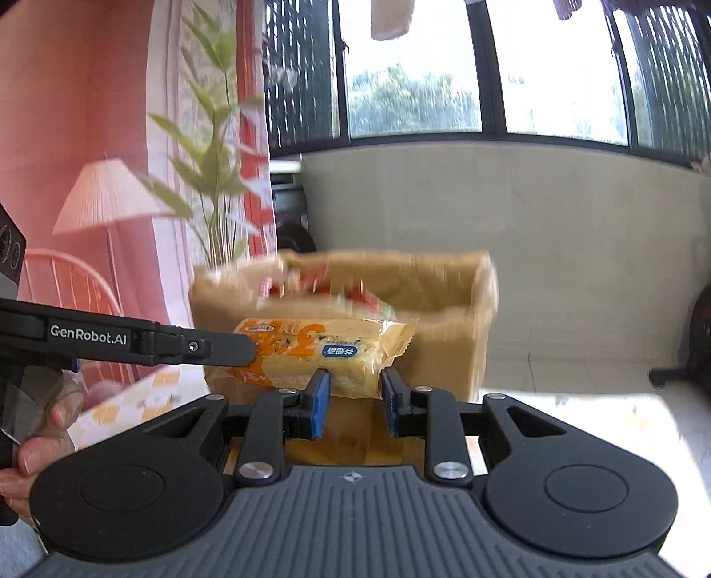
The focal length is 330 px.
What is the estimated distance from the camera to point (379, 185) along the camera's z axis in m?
1.422

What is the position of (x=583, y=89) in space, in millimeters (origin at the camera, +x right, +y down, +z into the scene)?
(1084, -962, 1051)

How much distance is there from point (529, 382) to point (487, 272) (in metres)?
1.213

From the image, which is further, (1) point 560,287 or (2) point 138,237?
(1) point 560,287

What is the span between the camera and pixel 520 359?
4.718ft

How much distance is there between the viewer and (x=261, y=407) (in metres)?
0.084

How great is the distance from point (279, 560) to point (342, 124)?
1722 millimetres

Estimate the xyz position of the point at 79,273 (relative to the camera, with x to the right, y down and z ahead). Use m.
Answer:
(-0.485, -0.038, 0.443)

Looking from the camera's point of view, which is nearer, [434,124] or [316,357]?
[316,357]

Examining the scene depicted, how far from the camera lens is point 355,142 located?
150.9 cm

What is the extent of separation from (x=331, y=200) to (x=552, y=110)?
1.155 meters

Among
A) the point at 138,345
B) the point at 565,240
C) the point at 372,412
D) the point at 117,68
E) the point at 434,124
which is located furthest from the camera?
the point at 434,124

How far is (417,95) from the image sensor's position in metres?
1.364

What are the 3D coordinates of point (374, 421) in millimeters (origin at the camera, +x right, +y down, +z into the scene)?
(17, 98, 244)

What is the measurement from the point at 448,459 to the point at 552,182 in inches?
57.38

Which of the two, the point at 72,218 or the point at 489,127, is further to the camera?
the point at 489,127

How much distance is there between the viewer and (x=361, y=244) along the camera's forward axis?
1.531m

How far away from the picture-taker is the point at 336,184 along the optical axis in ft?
4.881

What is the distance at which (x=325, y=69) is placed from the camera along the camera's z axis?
1485mm

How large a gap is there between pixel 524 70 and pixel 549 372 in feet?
4.631

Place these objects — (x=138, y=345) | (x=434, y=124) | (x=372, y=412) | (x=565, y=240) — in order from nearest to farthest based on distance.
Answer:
(x=138, y=345)
(x=372, y=412)
(x=565, y=240)
(x=434, y=124)

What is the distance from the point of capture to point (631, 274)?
1114 mm

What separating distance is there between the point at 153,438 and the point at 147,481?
1.6cm
